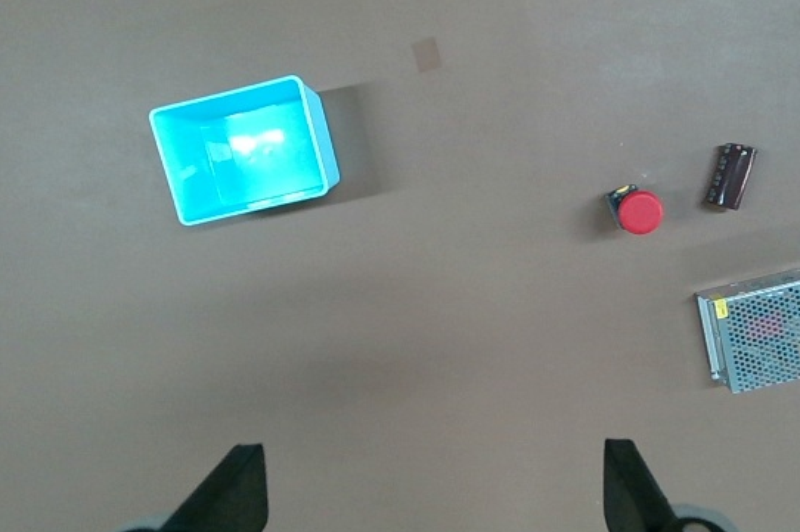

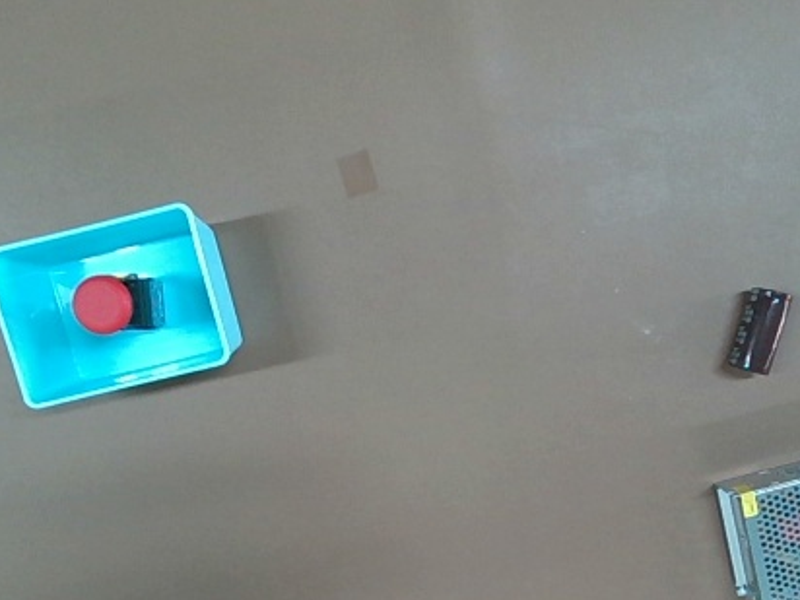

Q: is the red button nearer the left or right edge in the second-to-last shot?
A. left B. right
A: B
